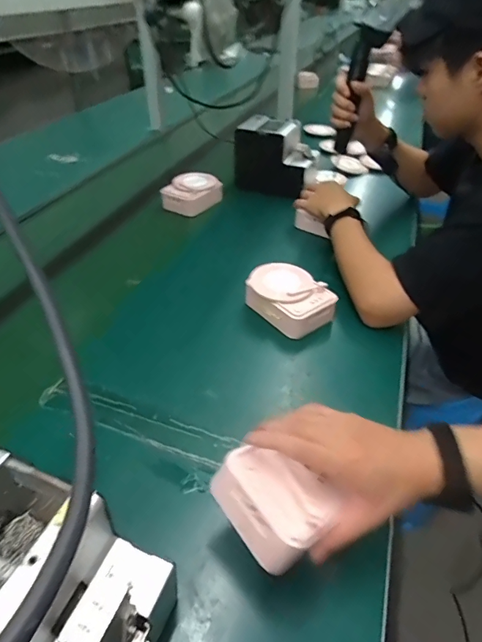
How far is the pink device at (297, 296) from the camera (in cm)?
68.9
